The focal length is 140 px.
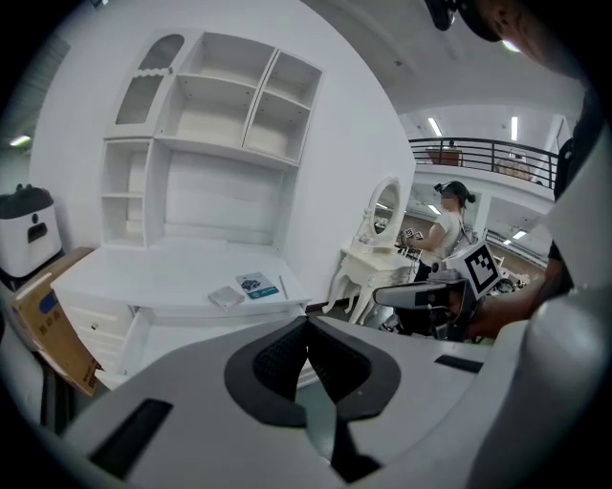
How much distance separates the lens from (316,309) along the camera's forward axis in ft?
4.995

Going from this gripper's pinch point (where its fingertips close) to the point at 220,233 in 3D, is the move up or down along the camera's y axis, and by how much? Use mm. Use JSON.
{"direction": "up", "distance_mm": 134}

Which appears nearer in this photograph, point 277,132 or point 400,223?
point 277,132

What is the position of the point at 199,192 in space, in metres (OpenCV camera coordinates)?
(-0.607, -0.314, 0.698)

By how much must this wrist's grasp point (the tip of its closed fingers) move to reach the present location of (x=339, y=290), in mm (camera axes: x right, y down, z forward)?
(385, 441, 1436)

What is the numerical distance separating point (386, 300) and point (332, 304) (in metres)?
1.435

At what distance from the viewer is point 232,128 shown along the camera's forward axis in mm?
638

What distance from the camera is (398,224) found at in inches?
66.65

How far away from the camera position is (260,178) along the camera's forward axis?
83.1 centimetres

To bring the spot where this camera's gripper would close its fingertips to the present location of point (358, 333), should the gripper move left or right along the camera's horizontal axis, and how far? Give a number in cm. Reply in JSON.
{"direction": "right", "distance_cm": 2.3}

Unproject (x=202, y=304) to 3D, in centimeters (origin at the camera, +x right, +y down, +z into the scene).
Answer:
(-29.3, 16.5, 34.7)

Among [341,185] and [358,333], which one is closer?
[358,333]

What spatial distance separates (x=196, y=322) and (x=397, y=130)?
225.6 centimetres

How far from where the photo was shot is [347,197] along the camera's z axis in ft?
3.905

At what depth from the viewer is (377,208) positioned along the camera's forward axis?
149.1cm

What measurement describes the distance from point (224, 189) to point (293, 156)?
444mm

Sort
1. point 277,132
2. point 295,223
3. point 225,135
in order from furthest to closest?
point 295,223, point 277,132, point 225,135

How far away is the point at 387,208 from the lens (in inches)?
62.58

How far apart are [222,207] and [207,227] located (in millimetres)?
153

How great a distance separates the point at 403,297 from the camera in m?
0.173

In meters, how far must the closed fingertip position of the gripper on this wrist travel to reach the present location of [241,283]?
0.462

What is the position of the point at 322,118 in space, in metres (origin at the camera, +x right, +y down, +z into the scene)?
(0.130, -0.922, 0.835)

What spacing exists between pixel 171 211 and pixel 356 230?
4.859 feet

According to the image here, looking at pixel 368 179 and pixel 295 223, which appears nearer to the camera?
pixel 295 223

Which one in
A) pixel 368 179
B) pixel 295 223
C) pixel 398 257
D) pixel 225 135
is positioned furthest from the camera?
pixel 398 257

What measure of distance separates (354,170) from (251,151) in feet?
2.969

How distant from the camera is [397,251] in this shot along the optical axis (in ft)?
5.477
